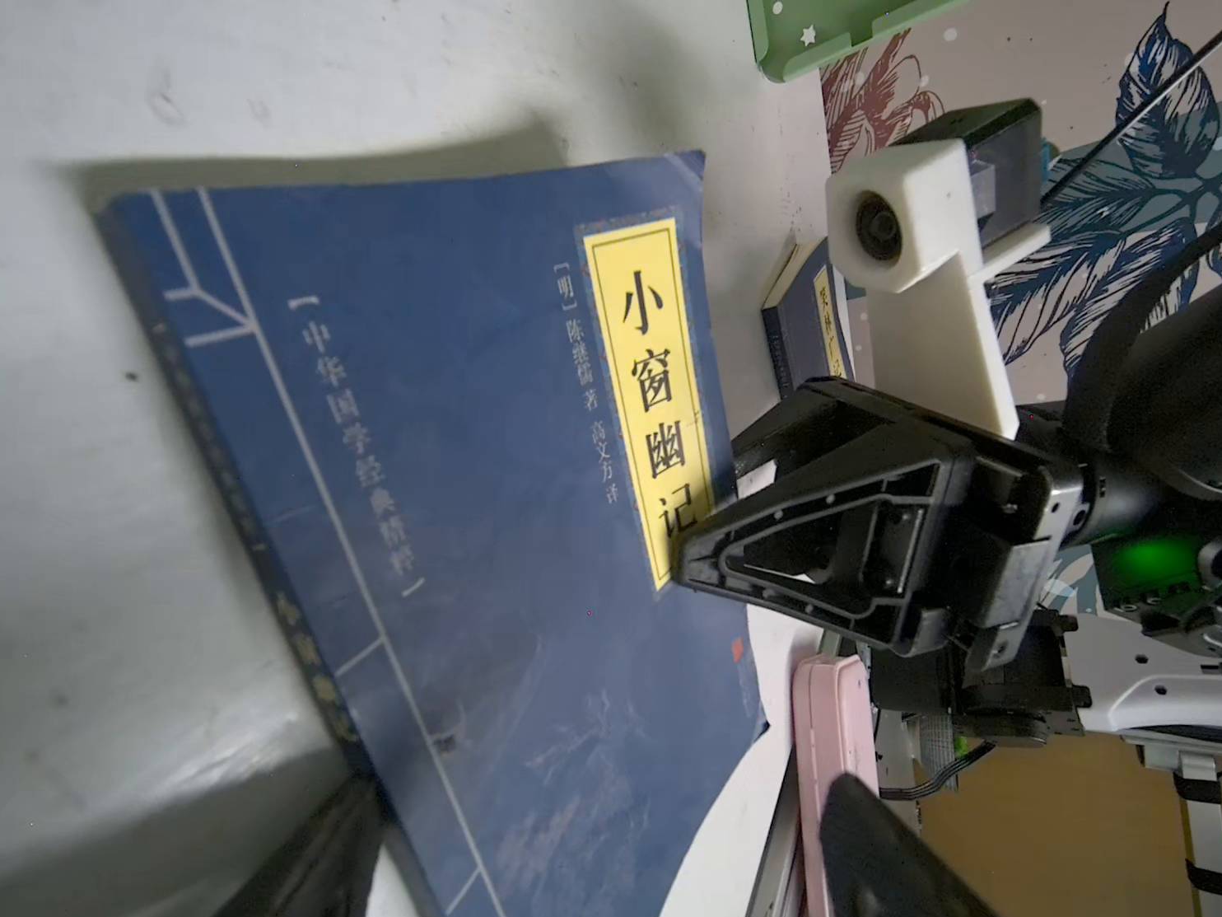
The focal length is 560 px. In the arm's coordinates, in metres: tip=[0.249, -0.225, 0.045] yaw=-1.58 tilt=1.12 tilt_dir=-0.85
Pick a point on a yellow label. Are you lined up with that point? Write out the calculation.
Yellow label: at (634, 262)
Going straight down, the gripper lands at: (471, 775)
Offset right in the image ≈ 0.035 m
Offset up in the image ≈ 0.112 m
Image right, in the arm's axes = (cos(yaw), sin(yaw)) = (cos(-1.58), sin(-1.58)) = (-0.009, -1.000)
Image up, in the arm's axes = (-sin(yaw), cos(yaw)) = (1.000, -0.009)
Move = offset right × image right + offset up × image up = 0.035 × (-0.009, -1.000) + 0.112 × (1.000, -0.009) = (0.112, -0.036) m
New position = tip + move = (0.249, -0.225) + (0.112, -0.036) = (0.361, -0.261) m
Length of the move = √(0.112² + (-0.036)²) = 0.118 m
Lined up (within 0.02 m)? 0.118 ≥ 0.02, so no
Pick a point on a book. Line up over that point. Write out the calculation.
Book: at (436, 355)
Going straight down, the gripper lands at: (471, 775)
Offset right in the image ≈ -0.019 m
Offset up in the image ≈ 0.073 m
Image right, in the arm's axes = (cos(yaw), sin(yaw)) = (cos(-1.58), sin(-1.58)) = (-0.009, -1.000)
Image up, in the arm's axes = (-sin(yaw), cos(yaw)) = (1.000, -0.009)
Move = offset right × image right + offset up × image up = -0.019 × (-0.009, -1.000) + 0.073 × (1.000, -0.009) = (0.073, 0.018) m
New position = tip + move = (0.249, -0.225) + (0.073, 0.018) = (0.322, -0.207) m
Length of the move = √(0.073² + 0.018²) = 0.075 m
Lined up already (within 0.02 m)? 0.075 ≥ 0.02, so no
